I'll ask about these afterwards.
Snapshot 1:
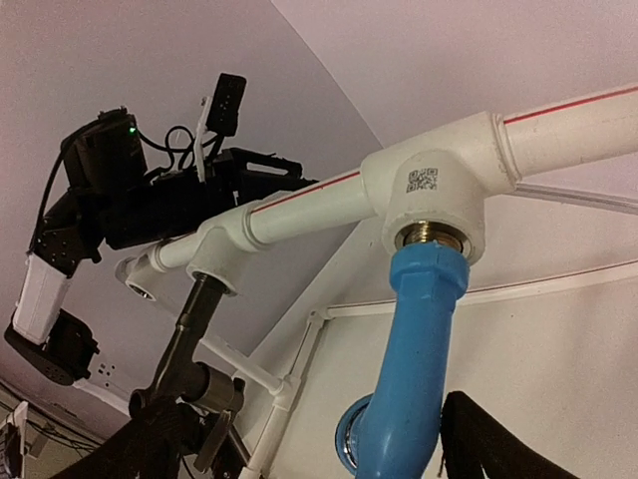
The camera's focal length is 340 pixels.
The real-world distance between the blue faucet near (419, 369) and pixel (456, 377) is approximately forty-three centimetres.
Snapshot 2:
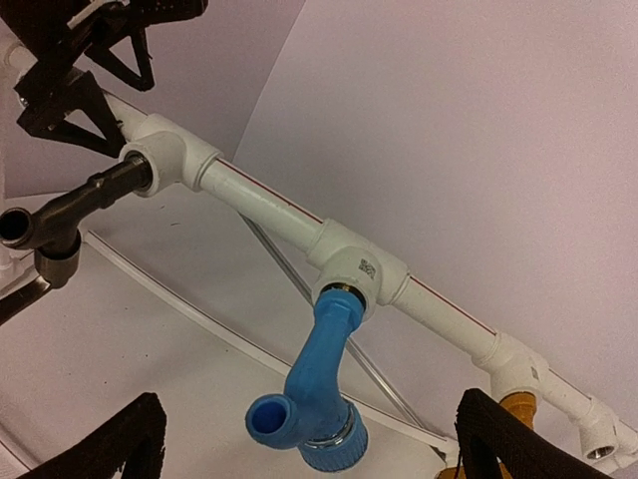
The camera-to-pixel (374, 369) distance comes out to sixty-nine centimetres.
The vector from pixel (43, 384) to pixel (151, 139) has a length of forty-two centimetres.
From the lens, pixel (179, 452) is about thirty-nine centimetres away.
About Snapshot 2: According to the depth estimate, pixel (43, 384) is thirty-six centimetres from the camera.
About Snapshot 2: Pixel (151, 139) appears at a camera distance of twenty centimetres.
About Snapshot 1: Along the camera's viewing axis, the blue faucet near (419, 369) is nine centimetres out.
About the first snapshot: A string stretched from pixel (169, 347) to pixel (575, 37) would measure fifty-seven centimetres.
